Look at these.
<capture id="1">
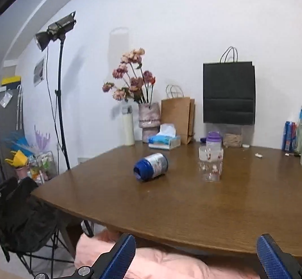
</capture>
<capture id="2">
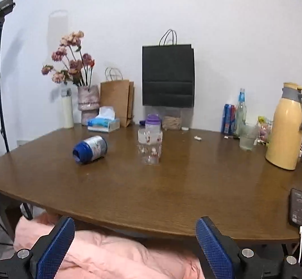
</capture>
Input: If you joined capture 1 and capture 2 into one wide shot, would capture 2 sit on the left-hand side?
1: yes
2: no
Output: 2
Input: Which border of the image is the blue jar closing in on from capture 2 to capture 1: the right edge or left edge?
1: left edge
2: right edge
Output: 2
